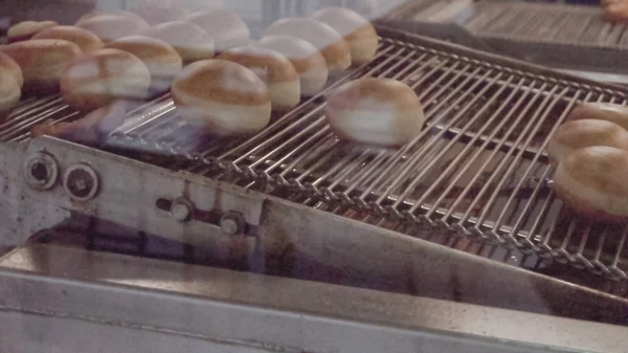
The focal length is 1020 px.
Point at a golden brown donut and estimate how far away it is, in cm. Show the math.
Pixel: (222, 97)
Opposite edges: (173, 82), (269, 113)
Apparent span = sqrt((269 - 173)^2 + (113 - 82)^2) = 101 px
Real span ≈ 9.4 cm
Depth = focal length * real span / apparent span = 1020 * 9.4 / 101 = 94.9 cm
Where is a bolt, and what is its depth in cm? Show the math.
Pixel: (41, 171)
Opposite edges: (37, 152), (44, 189)
Apparent span = sqrt((44 - 37)^2 + (189 - 152)^2) = 38 px
Real span ≈ 3.1 cm
Depth = focal length * real span / apparent span = 1020 * 3.1 / 38 = 83.2 cm
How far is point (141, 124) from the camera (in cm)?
96.4
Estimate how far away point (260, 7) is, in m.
1.084
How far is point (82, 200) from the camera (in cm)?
86.3
